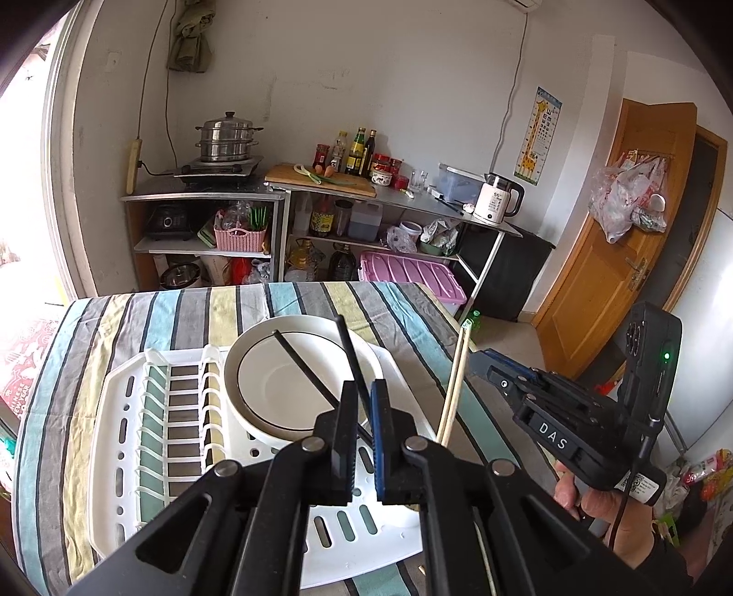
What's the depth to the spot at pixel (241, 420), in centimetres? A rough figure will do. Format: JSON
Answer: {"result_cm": 21}
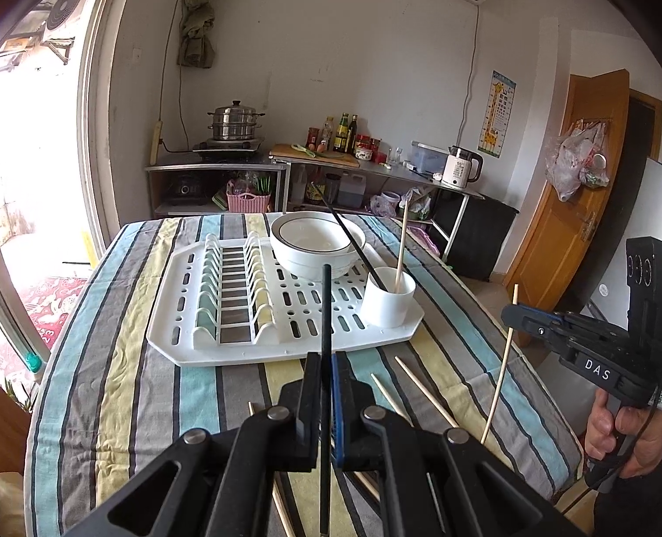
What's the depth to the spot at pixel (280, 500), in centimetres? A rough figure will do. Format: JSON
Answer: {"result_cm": 17}
